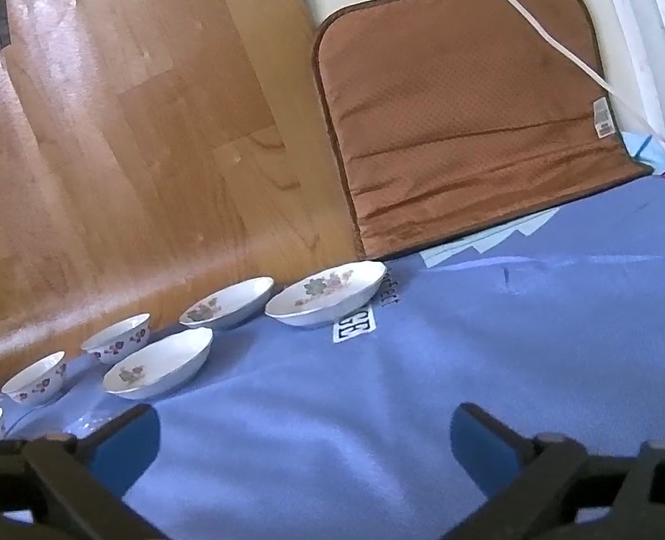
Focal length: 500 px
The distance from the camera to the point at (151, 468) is 295 mm.
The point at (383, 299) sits 431 mm from the camera.
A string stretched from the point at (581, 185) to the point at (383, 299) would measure 273 mm.
